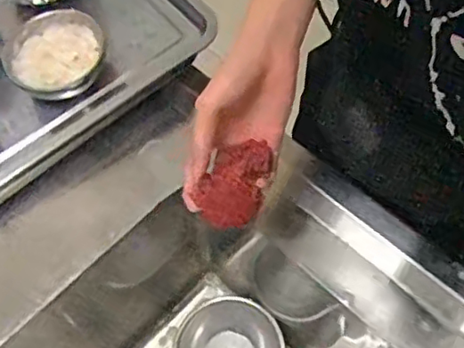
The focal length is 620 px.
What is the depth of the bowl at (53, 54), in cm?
69.2
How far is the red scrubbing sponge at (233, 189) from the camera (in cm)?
53.0
